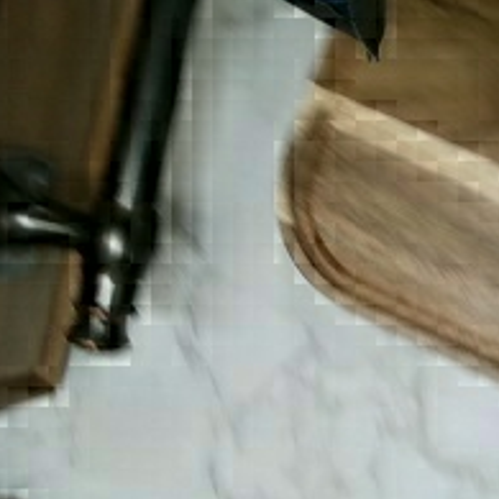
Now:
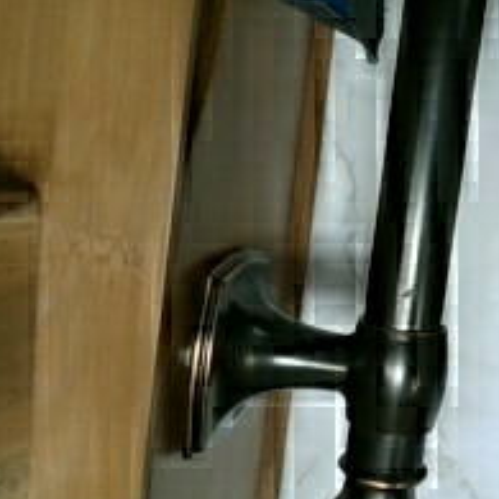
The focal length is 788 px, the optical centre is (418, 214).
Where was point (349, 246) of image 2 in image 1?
hidden
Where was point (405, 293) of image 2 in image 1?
[126, 182]
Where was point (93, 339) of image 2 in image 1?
out of view
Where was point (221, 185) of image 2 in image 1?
[5, 95]
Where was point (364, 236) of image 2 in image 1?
hidden
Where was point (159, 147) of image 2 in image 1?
out of view
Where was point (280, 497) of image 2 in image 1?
[66, 378]
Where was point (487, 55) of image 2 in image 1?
[253, 53]
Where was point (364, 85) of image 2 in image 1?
hidden
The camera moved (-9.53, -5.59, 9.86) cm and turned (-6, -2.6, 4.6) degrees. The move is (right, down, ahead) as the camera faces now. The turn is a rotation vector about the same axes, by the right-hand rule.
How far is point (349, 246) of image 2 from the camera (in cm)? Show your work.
In image 1: hidden, so can't triangulate
Estimated depth ≈ 28.9 cm
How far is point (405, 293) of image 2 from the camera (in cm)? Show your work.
In image 1: (126, 182)
Lens distortion: small
With the camera's turn undone = (126, 182) rotated by (6, 2.6, -4.6) degrees = (159, 122)
Shift in x = 159 - 405 = -246 px
Pixels from centre = 159 - 418 = -259 px
Depth = (focal length · move right - pixels from centre · move ahead) / shift = (788 · (-9.53) - (-259) · 9.86) / (-246) = (-7509.64 - (-2553.74)) / (-246) = -4955.9 / (-246) = 20.1 cm
